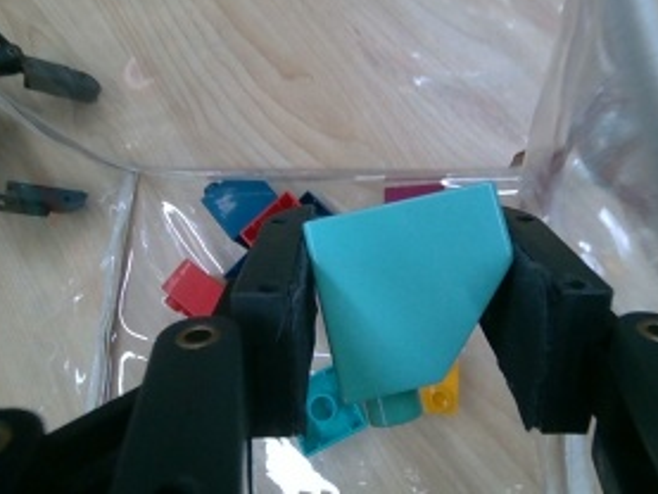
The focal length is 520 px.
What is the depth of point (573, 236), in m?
0.265
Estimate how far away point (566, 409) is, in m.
0.075
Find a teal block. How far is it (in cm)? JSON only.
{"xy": [412, 257], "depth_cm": 8.4}
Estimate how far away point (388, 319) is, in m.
0.084
